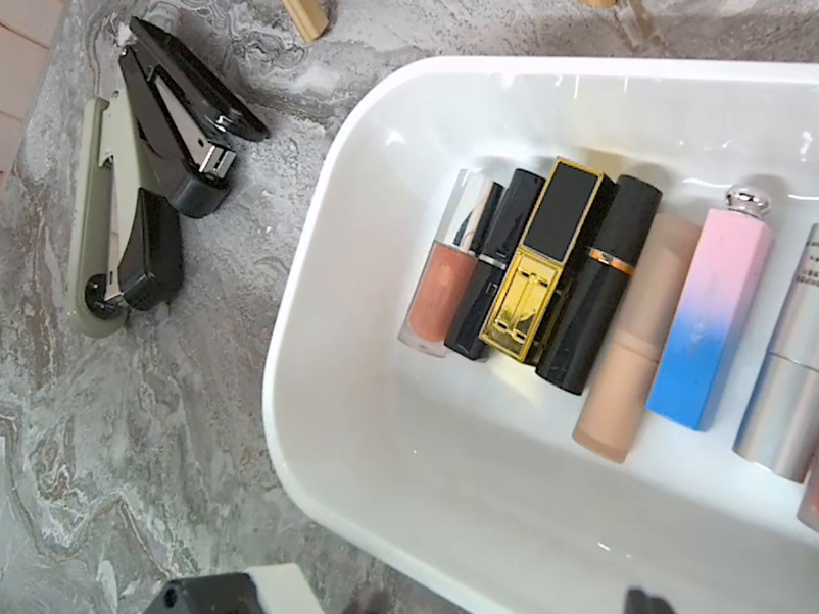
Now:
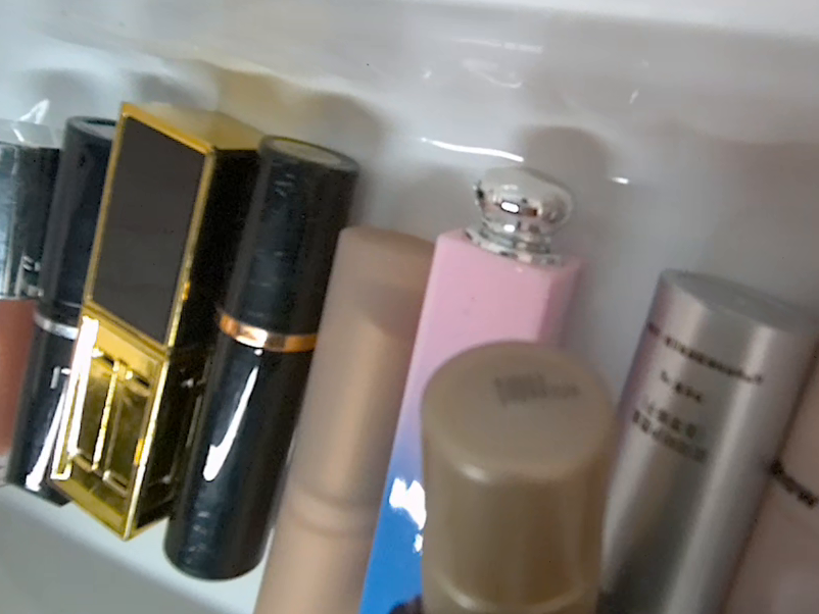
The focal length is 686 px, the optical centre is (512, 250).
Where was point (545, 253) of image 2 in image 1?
[760, 218]
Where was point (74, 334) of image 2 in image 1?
[506, 264]
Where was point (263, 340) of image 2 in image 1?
[613, 261]
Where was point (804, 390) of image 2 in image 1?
out of view
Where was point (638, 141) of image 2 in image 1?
[802, 177]
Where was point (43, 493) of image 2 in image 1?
[469, 349]
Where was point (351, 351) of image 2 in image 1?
[657, 265]
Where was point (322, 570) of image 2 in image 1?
[632, 372]
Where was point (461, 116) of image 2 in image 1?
[713, 173]
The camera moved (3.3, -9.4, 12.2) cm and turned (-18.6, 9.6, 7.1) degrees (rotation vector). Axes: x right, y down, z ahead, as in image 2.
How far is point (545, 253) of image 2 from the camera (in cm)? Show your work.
Match in image 1: (760, 218)
Lens distortion: small
Corrected for the turn = (760, 218) rotated by (18.6, -9.6, -7.1) degrees = (629, -35)
Shift in y = -35 - 253 = -288 px
Pixels from centre = -35 - 250 = -285 px
Depth = (focal length * move down - pixels from centre * move ahead) / shift = (686 * (-9.4) - (-285) * 12.2) / (-288) = (-6448.4 - (-3477)) / (-288) = -2971.4 / (-288) = 10.3 cm
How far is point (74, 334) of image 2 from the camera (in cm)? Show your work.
Match in image 1: (506, 264)
Lens distortion: small
Corrected for the turn = (506, 264) rotated by (18.6, -9.6, -7.1) degrees = (373, 41)
Shift in x = 373 - 74 = 299 px
Pixels from centre = 373 - 512 = -139 px
Depth = (focal length * move right - pixels from centre * move ahead) / shift = (686 * 3.3 - (-139) * 12.2) / 299 = (2263.8 - (-1695.8)) / 299 = 3959.6 / 299 = 13.2 cm
